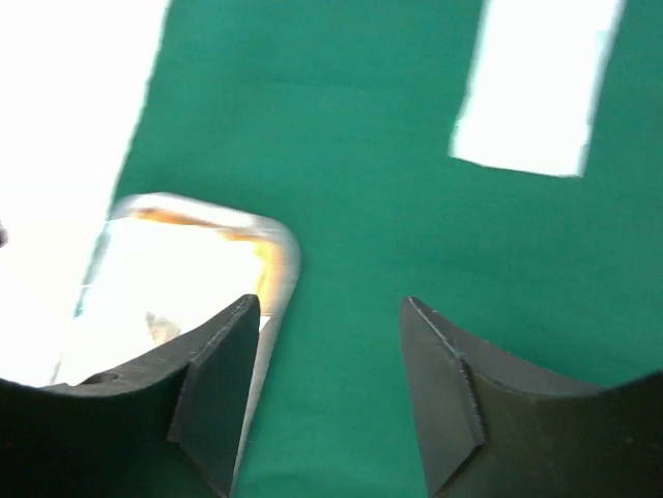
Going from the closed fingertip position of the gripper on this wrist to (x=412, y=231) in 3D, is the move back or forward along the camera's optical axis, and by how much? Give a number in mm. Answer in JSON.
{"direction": "forward", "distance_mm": 131}

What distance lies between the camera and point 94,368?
0.34 meters

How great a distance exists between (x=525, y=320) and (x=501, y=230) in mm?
56

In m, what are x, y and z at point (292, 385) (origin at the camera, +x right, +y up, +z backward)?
(-0.026, -0.099, -0.293)

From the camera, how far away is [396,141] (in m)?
0.30

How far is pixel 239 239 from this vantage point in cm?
32.1

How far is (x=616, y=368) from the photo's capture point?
0.22 meters

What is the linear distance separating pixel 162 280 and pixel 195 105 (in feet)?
0.55

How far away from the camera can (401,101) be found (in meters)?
0.30

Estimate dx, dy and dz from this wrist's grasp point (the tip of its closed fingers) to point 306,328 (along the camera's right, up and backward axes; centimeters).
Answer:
(-1.4, -4.0, -14.9)

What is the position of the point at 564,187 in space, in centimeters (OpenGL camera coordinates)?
(14.3, 3.7, -24.7)

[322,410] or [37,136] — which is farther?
[37,136]

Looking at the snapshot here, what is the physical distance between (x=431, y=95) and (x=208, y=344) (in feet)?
0.84

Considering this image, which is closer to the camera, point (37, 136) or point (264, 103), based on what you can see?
point (264, 103)

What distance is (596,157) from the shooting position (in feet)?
0.80

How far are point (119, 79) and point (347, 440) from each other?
0.43 m

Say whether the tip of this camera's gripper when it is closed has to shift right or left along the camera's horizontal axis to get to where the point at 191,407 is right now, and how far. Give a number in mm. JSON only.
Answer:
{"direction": "left", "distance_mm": 25}

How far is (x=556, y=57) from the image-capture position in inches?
10.33

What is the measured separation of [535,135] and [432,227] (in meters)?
0.09

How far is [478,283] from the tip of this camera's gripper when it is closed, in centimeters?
14.5

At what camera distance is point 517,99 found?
26.8 cm

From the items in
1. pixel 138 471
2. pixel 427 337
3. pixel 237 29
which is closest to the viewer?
pixel 138 471

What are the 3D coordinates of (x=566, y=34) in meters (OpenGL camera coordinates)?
(0.154, 0.139, -0.263)

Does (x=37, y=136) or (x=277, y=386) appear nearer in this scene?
(x=277, y=386)

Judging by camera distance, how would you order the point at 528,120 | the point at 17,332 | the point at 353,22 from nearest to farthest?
the point at 528,120 → the point at 353,22 → the point at 17,332

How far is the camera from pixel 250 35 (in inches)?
14.65
